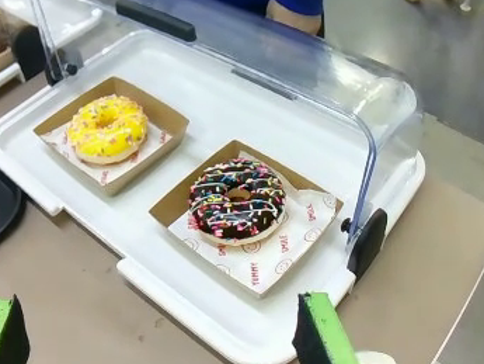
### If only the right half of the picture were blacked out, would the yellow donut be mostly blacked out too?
No

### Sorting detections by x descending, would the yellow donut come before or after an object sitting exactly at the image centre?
After

